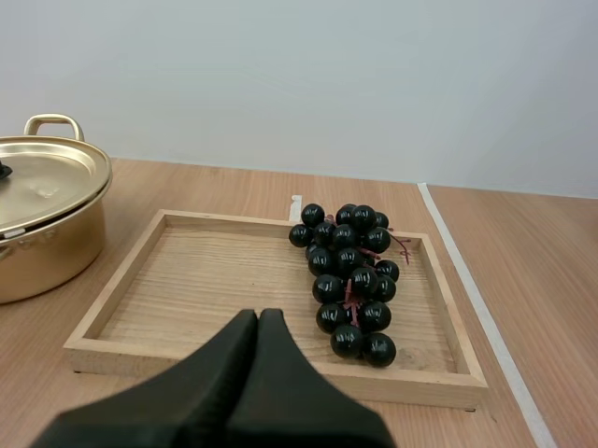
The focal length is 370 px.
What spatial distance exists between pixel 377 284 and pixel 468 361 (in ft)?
0.248

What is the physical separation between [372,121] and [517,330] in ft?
0.893

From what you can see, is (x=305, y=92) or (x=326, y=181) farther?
(x=326, y=181)

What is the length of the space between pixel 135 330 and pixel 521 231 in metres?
0.401

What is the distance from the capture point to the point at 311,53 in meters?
0.396

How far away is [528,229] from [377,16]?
286 mm

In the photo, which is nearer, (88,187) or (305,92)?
(88,187)

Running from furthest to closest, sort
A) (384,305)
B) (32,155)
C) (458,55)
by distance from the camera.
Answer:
(458,55), (32,155), (384,305)

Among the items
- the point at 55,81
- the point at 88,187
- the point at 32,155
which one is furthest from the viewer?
the point at 55,81

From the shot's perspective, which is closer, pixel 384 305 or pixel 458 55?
pixel 384 305

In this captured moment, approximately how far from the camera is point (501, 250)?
37.4 centimetres

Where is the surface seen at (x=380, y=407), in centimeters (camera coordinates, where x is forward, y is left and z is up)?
(22.8, -5.0, -11.4)

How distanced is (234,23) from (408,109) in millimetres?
217

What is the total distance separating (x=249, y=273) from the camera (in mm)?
309

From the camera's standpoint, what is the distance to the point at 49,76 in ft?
1.395

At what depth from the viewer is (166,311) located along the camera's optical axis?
10.61 inches

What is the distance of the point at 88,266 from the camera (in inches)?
12.33

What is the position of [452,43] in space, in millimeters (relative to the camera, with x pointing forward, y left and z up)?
(383, -160, 196)

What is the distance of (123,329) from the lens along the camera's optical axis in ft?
0.832

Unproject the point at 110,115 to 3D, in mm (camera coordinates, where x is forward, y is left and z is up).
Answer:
(450, 238, 140)

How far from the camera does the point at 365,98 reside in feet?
1.384

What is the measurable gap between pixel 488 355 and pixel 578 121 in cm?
32.9

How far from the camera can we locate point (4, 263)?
24.5 cm
